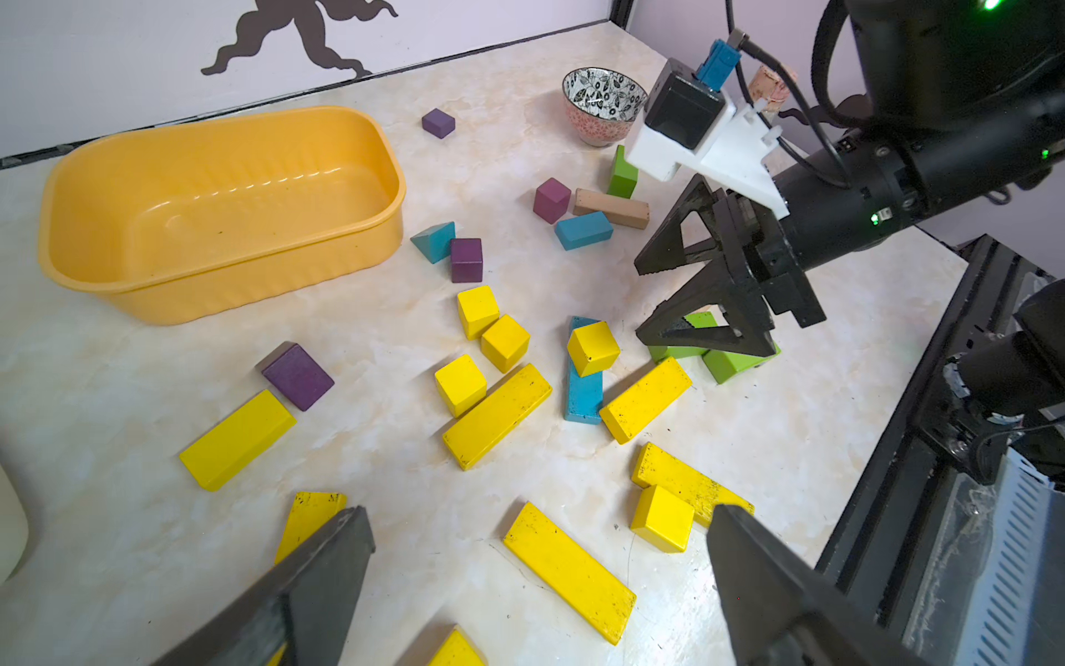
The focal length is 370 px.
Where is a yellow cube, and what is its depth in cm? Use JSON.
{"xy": [663, 519], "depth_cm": 25.7}
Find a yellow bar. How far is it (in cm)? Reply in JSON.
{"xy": [486, 424], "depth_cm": 28.6}
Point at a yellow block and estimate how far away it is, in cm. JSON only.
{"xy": [582, 581], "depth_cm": 24.4}
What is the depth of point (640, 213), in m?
0.439
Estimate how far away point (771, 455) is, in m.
0.326
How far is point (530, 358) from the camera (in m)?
0.338
